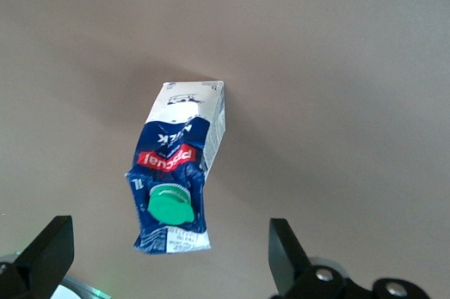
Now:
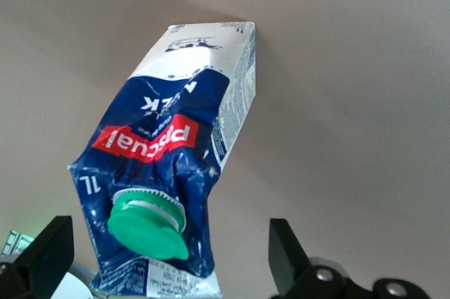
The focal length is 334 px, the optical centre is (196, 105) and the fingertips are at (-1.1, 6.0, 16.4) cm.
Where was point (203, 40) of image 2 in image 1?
[191, 97]
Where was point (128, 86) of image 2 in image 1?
[147, 127]
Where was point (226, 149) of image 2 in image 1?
[207, 167]
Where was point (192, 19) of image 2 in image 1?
[180, 78]
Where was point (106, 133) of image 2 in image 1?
[142, 156]
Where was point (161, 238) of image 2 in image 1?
[180, 210]
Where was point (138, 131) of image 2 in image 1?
[159, 154]
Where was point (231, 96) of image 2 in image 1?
[209, 132]
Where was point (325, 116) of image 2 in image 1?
[275, 144]
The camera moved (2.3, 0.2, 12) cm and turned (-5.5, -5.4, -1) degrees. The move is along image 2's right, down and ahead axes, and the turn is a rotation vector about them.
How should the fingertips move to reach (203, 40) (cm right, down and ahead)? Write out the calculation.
Match in image 1: (191, 97)
Lens distortion: small
With the camera's turn undone = (191, 97) rotated by (5.5, 5.4, 1) degrees = (223, 65)
Parallax in y = 65 - 40 = 25 px
Pixels from centre = 65 - 105 = -40 px
Depth = (focal length * move down - pixels from centre * move ahead) / parallax = (334 * 0.2 - (-40) * 12) / 25 = (66.8 - (-480)) / 25 = 546.8 / 25 = 21.9 cm
Right of the camera = (x - centre x) * depth / focal length = (203 - 196) * 21.9 / 334 = 0.5 cm
Down from the camera = (y - centre y) * depth / focal length = (40 - 105) * 21.9 / 334 = -4.3 cm
Offset = (right, down, depth) - fingertips = (0.5, -4.3, 21.9) - (-1.1, 6.0, 16.4) = (1.6, -10.3, 5.5) cm
Would closing now pinch that exact spot? no
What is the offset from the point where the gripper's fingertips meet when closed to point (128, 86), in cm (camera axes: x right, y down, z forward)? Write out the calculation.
Match in image 1: (147, 127)
Lens distortion: small
With the camera's turn undone = (147, 127) rotated by (5.5, 5.4, 1) degrees = (179, 94)
Parallax in x = 179 - 128 = 51 px
Pixels from centre = 179 - 196 = -17 px
Depth = (focal length * move right - pixels from centre * move ahead) / parallax = (334 * 2.3 - (-17) * 12) / 51 = (768.2 - (-204)) / 51 = 972.2 / 51 = 19.1 cm
Right of the camera = (x - centre x) * depth / focal length = (128 - 196) * 19.1 / 334 = -3.9 cm
Down from the camera = (y - centre y) * depth / focal length = (86 - 105) * 19.1 / 334 = -1.1 cm
Offset = (right, down, depth) - fingertips = (-3.9, -1.1, 19.1) - (-1.1, 6.0, 16.4) = (-2.8, -7.1, 2.7) cm
Would closing now pinch that exact spot? no
